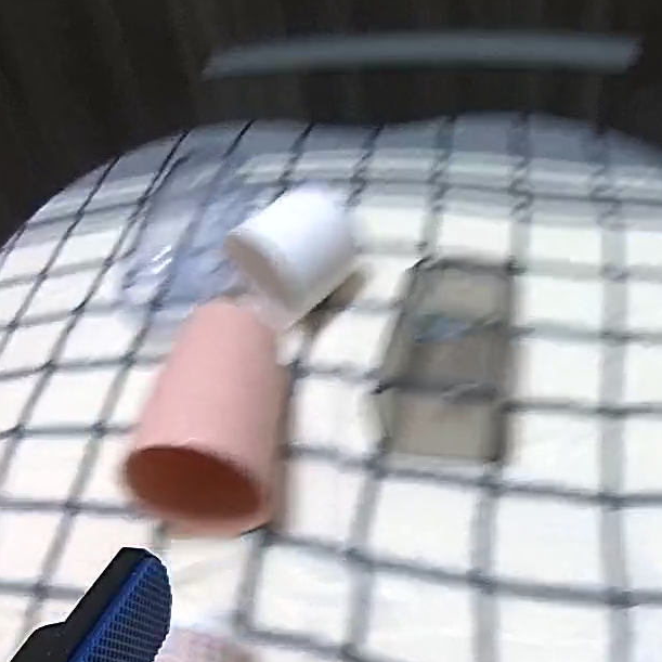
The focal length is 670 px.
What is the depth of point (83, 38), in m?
0.819
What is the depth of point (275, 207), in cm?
38.5
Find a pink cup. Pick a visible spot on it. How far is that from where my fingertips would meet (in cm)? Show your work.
Where the fingertips would meet: at (430, 554), depth ≈ 12.9 cm
Pink cup: at (211, 418), depth ≈ 28.3 cm
Ahead = object depth − fingertip depth = 28.3 − 12.9 = 15.4 cm
Right of the fingertips ≈ -9.4 cm
Down from the fingertips ≈ -1.5 cm
Total distance = √(ahead² + right² + down²) = √(15.4² + (-9.4)² + (-1.5)²) = 18.1 cm
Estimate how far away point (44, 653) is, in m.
0.077
